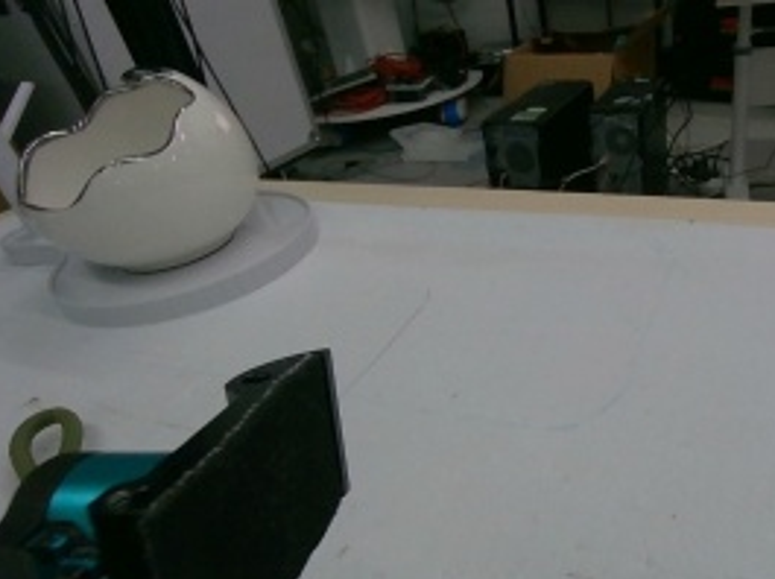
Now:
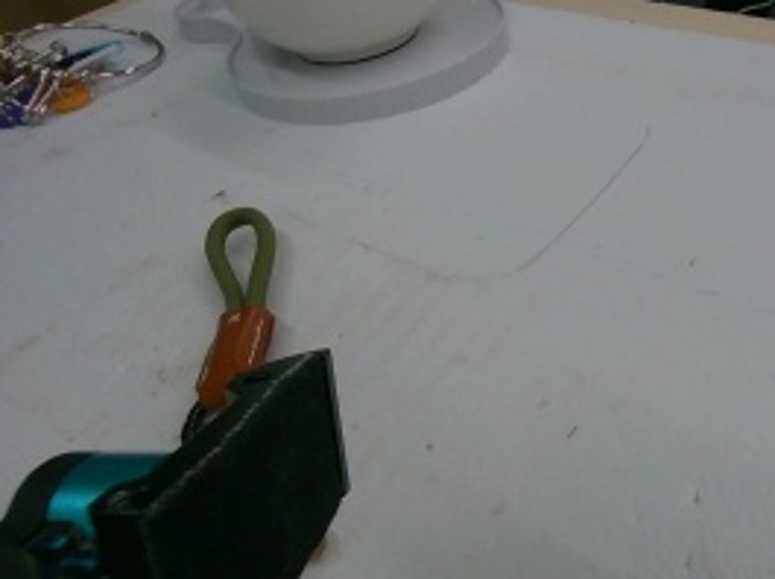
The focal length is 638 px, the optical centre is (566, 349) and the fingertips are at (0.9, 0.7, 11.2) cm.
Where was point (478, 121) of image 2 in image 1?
[286, 304]
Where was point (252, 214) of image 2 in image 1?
[61, 413]
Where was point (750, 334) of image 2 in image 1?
[496, 445]
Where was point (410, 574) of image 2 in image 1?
out of view
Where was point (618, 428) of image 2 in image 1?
[382, 540]
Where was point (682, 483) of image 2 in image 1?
[432, 575]
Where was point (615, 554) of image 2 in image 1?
out of view
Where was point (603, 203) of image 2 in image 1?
[386, 358]
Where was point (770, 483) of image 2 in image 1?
[503, 561]
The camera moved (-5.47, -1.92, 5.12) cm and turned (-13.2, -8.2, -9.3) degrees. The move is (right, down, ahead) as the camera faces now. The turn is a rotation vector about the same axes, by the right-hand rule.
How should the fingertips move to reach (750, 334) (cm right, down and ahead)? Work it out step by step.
In image 1: (496, 445)
Lens distortion: small
Corrected for the turn = (496, 445) rotated by (13.2, 8.2, 9.3) degrees = (585, 292)
Parallax in x = 585 − 750 = -165 px
Pixels from centre = 585 − 566 = 19 px
Depth = (focal length × move right − pixels from centre × move ahead) ÷ parallax = (638 × (-5.47) − 19 × 5.12) ÷ (-165) = (-3489.86 − 97.28) ÷ (-165) = -3587.14 ÷ (-165) = 21.7 cm
Right of the camera = (x − centre x) × depth ÷ focal length = (750 − 566) × 21.7 ÷ 638 = 6.3 cm
Down from the camera = (y − centre y) × depth ÷ focal length = (334 − 349) × 21.7 ÷ 638 = -0.5 cm
Offset = (right, down, depth) − fingertips = (6.3, -0.5, 21.7) − (0.9, 0.7, 11.2) = (5.4, -1.2, 10.5) cm
Between the fingers? no
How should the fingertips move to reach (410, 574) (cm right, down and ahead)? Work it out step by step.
In image 1: out of view, so can't triangulate
Depth by eye ≈ 17.1 cm
Right of the camera = (x − centre x) × depth ÷ focal length = (410 − 566) × 17.1 ÷ 638 = -4.2 cm
Down from the camera = (y − centre y) × depth ÷ focal length = (574 − 349) × 17.1 ÷ 638 = 6.0 cm
Offset = (right, down, depth) − fingertips = (-4.2, 6.0, 17.1) − (0.9, 0.7, 11.2) = (-5.1, 5.3, 5.9) cm
Between the fingers? no
